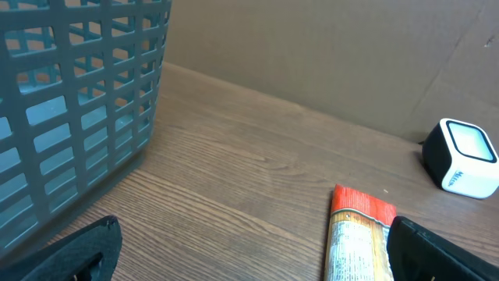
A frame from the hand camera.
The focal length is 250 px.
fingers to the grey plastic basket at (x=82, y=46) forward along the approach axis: 11.0 cm
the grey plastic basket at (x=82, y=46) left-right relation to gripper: left
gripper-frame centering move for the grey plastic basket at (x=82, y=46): left: 11.3 cm, up: 5.5 cm
